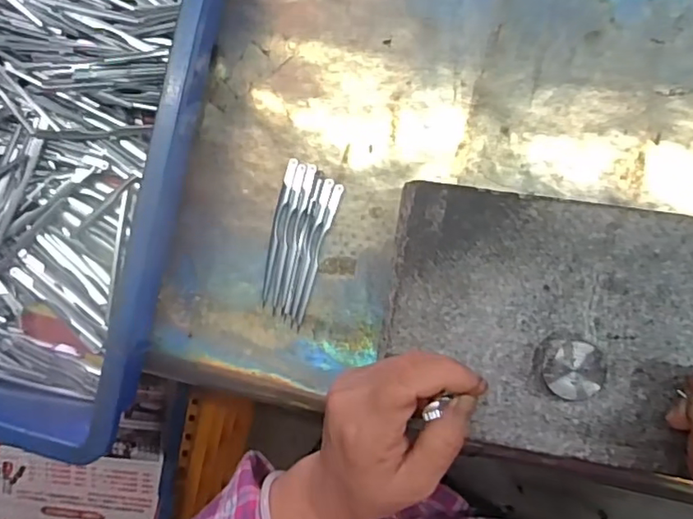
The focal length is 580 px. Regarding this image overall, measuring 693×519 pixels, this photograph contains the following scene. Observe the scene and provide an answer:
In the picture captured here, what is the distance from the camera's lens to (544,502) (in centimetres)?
47.0

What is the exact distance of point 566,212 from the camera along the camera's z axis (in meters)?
0.349

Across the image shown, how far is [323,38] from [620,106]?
208 mm

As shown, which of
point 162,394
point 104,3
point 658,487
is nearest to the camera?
point 104,3

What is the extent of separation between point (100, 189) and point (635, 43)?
38.7 cm

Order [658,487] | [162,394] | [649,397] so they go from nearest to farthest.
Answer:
[649,397] → [658,487] → [162,394]

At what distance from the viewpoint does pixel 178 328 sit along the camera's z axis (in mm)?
426

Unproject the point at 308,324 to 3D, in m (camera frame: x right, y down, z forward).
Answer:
(-0.028, 0.048, 0.422)

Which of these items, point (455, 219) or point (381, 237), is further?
point (381, 237)

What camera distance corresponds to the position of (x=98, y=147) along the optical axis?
0.403m

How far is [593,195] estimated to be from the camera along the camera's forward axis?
40.2cm

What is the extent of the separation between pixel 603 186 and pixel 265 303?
0.248m

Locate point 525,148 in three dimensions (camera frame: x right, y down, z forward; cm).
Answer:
(12.3, -7.6, 40.3)

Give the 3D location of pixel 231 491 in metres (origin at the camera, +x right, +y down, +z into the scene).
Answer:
(-0.080, 0.162, 0.398)

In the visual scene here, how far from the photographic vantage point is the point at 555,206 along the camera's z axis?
1.147 ft

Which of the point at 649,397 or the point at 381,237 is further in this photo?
the point at 381,237

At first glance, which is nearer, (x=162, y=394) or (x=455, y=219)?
(x=455, y=219)

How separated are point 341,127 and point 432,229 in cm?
11.3

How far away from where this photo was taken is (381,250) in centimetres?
41.5

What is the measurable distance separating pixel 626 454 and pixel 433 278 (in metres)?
0.153

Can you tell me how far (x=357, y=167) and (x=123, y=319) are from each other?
0.190m

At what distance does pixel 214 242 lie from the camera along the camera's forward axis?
0.427 metres

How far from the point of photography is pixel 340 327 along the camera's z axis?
421mm
